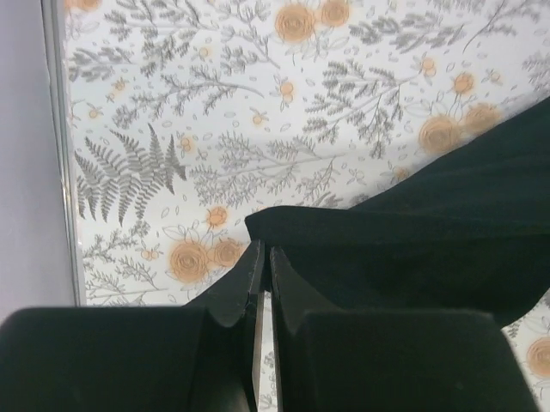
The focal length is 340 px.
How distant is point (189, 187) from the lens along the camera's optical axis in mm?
348

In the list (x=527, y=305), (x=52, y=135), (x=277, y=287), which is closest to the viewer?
(x=277, y=287)

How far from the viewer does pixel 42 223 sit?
35.7cm

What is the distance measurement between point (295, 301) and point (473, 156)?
31.9 centimetres

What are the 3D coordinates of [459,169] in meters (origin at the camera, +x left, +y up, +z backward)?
(-0.188, 0.039, -0.329)

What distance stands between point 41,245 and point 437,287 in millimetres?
412

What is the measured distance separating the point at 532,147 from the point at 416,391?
15.22 inches

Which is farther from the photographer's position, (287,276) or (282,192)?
(282,192)

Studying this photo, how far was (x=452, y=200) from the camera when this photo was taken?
330 mm

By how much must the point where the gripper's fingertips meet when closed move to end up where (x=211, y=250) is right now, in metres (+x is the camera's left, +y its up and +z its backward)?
(0.057, -0.024, -0.198)

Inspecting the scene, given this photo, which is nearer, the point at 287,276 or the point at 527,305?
the point at 287,276

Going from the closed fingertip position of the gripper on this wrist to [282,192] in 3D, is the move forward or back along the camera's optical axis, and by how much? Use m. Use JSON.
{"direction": "forward", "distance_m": 0.190}

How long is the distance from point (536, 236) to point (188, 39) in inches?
15.57

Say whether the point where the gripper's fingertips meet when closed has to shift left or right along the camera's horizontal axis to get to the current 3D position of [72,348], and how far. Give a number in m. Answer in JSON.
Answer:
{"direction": "left", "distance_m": 0.017}

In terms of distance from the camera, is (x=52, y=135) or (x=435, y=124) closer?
(x=435, y=124)

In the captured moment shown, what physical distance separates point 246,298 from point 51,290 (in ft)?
1.183

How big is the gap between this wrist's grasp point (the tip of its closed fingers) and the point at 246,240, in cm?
19.7

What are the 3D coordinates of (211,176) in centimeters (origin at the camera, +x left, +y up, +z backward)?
(5.8, 3.4, -34.6)

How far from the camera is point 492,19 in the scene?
1.041 ft

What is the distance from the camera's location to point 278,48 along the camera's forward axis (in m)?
0.337

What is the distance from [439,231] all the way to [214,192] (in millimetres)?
229

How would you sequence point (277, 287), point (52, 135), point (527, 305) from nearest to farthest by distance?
point (277, 287)
point (527, 305)
point (52, 135)

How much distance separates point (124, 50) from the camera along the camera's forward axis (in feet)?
1.152

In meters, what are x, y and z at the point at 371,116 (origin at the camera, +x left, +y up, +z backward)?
(-0.102, 0.091, -0.330)

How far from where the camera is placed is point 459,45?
0.321m

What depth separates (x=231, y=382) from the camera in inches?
2.21

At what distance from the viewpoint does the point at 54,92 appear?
36.8 cm
